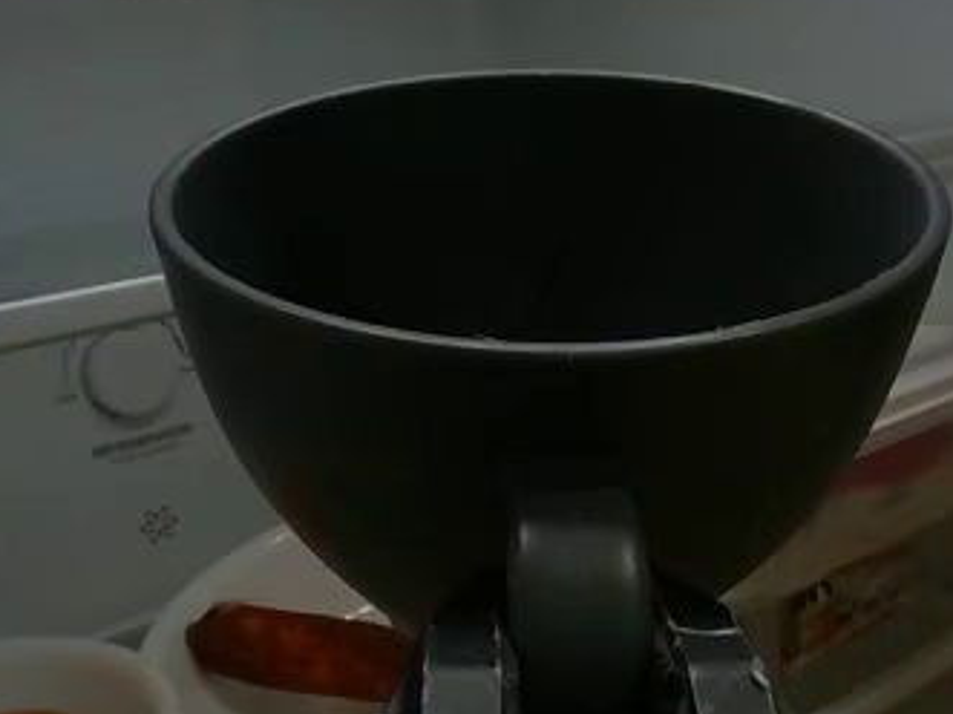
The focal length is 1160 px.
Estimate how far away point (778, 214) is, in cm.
17.0
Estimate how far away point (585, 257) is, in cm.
18.9
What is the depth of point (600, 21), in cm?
57.2
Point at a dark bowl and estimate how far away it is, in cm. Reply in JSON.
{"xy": [462, 292], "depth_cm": 19.2}
